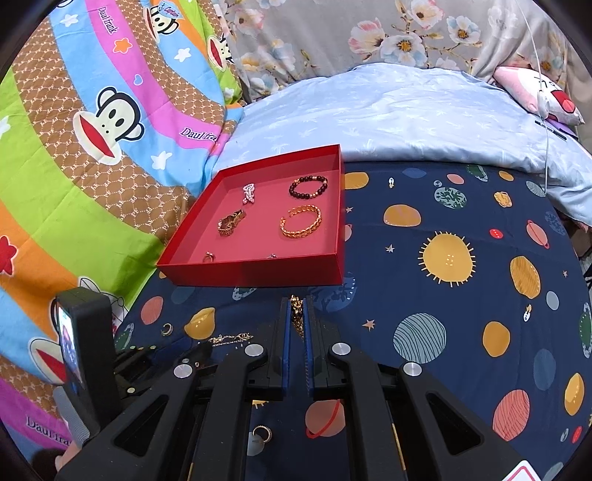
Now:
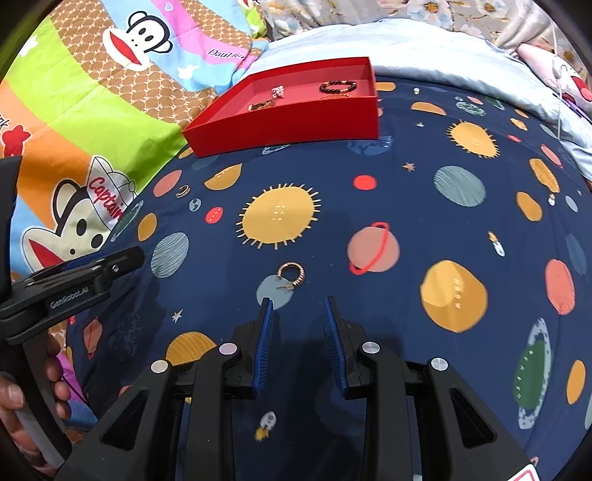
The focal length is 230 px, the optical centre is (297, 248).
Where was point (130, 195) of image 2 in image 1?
[120, 310]
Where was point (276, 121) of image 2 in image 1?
[239, 272]
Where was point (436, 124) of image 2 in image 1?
[407, 243]
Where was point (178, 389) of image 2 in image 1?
on the gripper
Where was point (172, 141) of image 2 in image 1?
[152, 252]
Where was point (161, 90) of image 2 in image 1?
[135, 191]
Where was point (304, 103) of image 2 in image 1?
[263, 261]
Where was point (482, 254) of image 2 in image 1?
hidden
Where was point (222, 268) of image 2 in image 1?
hidden
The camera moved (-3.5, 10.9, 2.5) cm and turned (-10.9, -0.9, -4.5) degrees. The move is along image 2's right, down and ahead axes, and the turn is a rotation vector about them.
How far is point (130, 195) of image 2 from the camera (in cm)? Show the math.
Same point in image 1: (120, 310)
Lens distortion: too large to triangulate
Depth by eye ≈ 29.3 cm
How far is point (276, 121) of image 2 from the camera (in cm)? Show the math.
Same point in image 1: (239, 272)
Lens distortion: too large to triangulate
Depth by eye ≈ 21.5 cm
